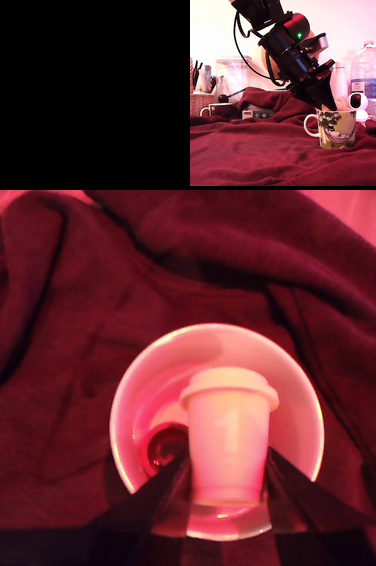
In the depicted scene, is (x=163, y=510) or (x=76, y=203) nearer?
(x=163, y=510)

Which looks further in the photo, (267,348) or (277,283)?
(277,283)

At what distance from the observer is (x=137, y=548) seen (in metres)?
0.072

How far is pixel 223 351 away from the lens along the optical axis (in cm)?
15.8

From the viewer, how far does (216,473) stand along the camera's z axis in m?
0.112

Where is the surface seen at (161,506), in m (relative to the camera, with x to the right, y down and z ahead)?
(-0.006, 0.032, 0.088)

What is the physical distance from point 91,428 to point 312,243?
19.0cm

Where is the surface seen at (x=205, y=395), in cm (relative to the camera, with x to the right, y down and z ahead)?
(0.6, 0.6, 12.3)

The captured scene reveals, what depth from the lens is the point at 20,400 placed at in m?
0.197

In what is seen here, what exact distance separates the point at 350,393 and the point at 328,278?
0.237ft

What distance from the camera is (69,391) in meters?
0.199

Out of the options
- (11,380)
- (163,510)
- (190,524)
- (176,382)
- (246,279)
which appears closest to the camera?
(163,510)

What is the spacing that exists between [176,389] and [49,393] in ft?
0.231

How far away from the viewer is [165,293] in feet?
0.735

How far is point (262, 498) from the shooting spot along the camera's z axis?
0.383 feet

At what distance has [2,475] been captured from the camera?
0.181m

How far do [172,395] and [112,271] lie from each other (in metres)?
0.090

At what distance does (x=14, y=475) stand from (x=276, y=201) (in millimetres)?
234

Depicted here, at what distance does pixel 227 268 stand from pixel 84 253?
0.285 ft

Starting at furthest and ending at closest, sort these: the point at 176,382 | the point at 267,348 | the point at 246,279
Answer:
the point at 246,279
the point at 176,382
the point at 267,348

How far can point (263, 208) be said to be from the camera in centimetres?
24.2

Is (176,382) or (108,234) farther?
(108,234)

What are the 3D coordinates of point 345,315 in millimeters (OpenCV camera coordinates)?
(99, -39, 217)
